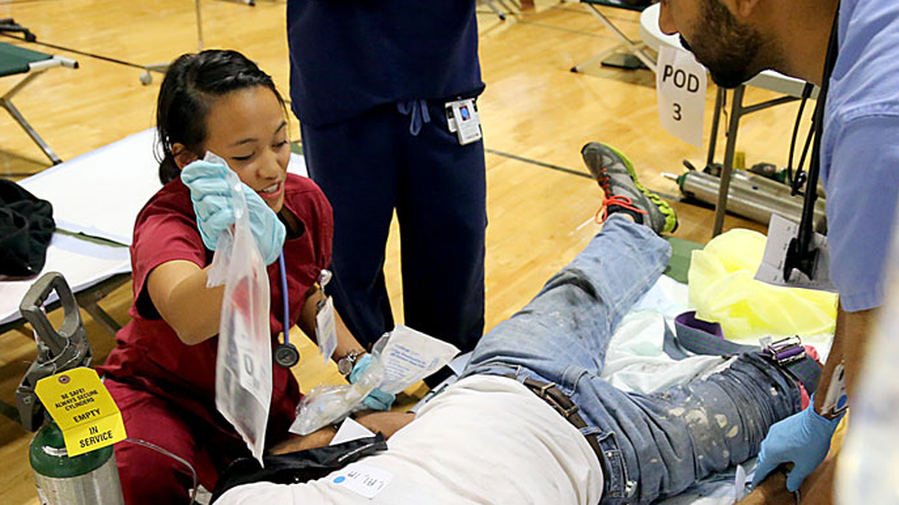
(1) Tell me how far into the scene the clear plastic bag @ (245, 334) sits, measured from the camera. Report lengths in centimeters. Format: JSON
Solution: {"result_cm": 135.7}
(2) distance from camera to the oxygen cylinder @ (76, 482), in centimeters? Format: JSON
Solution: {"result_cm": 145.7}
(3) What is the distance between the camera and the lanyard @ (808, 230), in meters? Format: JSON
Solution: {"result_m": 1.545}
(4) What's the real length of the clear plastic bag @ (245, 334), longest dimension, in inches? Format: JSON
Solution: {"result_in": 12.7}
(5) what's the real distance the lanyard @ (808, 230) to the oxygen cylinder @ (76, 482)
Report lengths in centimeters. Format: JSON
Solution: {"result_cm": 96.6}
